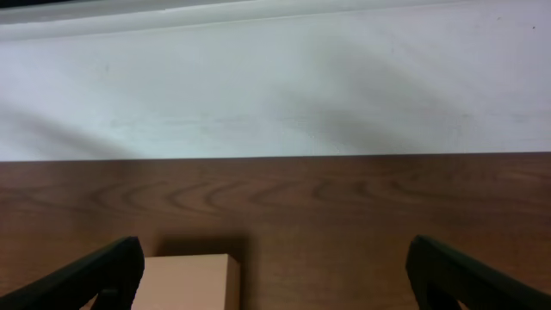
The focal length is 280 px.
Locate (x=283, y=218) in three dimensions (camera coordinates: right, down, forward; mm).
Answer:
(23, 135, 588)

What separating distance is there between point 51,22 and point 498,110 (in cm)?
74.2

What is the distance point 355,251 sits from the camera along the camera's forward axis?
1.747ft

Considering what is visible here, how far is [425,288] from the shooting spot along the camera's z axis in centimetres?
8.4

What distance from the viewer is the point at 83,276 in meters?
0.068

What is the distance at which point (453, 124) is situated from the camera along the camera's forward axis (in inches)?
20.98

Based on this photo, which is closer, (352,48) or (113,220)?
(352,48)

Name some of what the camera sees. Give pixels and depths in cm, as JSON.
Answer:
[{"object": "box", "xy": [190, 280], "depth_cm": 44.5}]

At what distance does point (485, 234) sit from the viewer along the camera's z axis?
51.8cm

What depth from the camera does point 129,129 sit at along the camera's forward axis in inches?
23.99

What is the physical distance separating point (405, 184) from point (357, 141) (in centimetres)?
13.5

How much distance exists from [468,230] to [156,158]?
71.3 centimetres

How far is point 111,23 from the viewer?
0.397 meters

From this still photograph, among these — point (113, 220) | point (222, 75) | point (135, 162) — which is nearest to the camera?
point (222, 75)

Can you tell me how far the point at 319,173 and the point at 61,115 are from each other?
56.7 centimetres

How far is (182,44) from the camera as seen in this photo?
413 millimetres

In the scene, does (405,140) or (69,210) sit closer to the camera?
(405,140)

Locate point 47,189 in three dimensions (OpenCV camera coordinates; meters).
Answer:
(-0.581, 0.093, 0.714)
